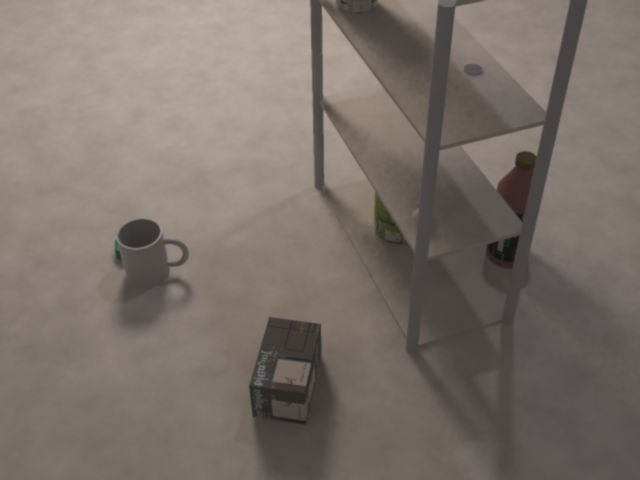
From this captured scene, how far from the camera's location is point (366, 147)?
124.5 cm

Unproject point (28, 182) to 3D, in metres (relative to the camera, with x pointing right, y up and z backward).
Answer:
(-0.524, 0.103, -1.489)

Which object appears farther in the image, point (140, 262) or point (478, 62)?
point (140, 262)

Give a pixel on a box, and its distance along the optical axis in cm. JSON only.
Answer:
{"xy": [286, 371], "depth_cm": 109.2}

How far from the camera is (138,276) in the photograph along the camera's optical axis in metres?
1.284

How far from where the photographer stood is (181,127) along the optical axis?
160.2 cm

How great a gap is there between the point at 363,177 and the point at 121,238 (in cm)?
44.4

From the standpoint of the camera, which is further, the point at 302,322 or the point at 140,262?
the point at 140,262

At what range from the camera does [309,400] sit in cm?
112.4

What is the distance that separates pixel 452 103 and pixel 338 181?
0.481m

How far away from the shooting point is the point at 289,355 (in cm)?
111.1

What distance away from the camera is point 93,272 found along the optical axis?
52.24 inches

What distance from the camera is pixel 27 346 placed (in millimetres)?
1220

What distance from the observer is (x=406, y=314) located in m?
1.247

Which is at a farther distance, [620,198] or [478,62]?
[620,198]

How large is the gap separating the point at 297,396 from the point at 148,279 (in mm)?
351

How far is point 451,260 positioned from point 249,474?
481mm

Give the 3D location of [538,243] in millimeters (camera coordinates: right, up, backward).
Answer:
(359, -6, -1361)
